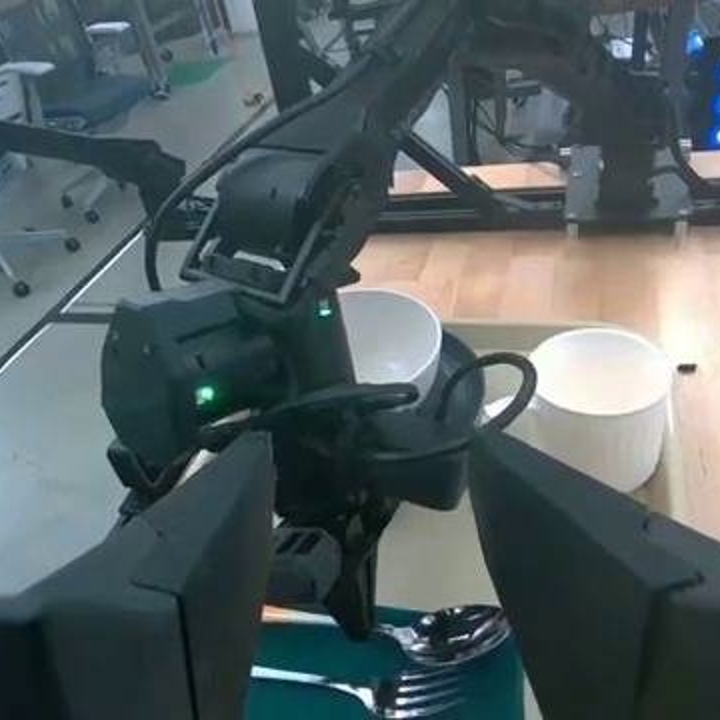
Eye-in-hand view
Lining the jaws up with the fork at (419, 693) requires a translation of 4.8cm right and 24.3cm down.
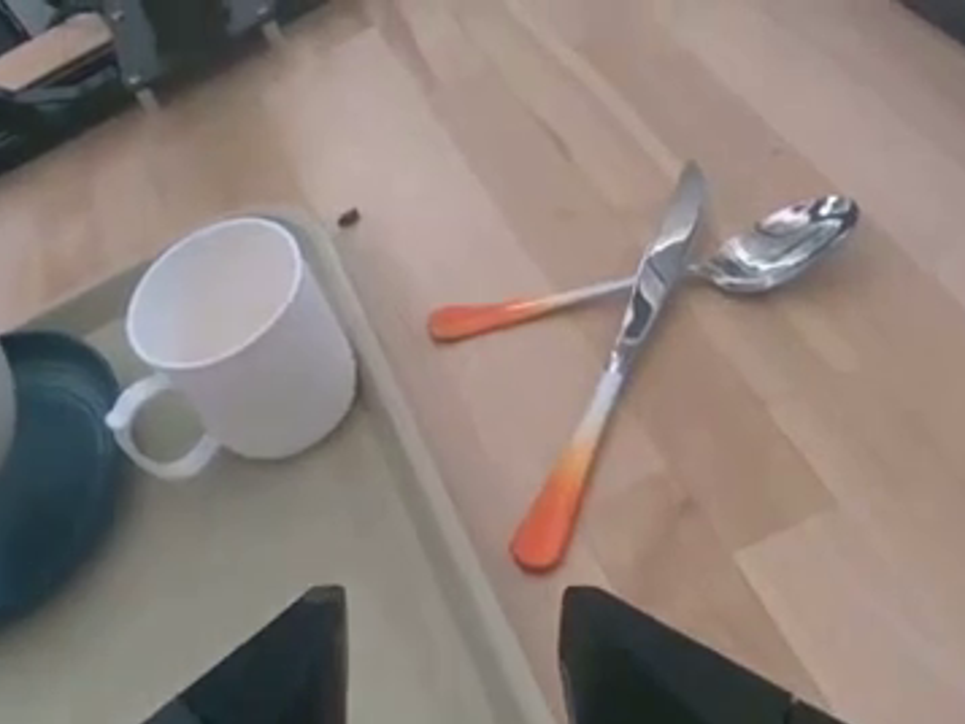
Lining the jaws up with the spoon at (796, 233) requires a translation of 18.0cm right and 2.3cm up.
